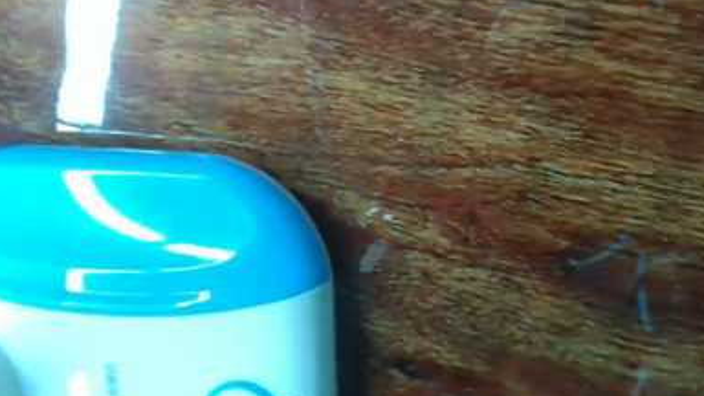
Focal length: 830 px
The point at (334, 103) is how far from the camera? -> 28.3 centimetres
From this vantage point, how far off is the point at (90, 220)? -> 28.8 centimetres
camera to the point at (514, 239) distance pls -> 28.1 centimetres
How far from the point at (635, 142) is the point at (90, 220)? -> 18.4 centimetres
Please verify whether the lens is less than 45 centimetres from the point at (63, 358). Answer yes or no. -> Yes
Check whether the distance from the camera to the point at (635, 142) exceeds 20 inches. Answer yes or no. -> No
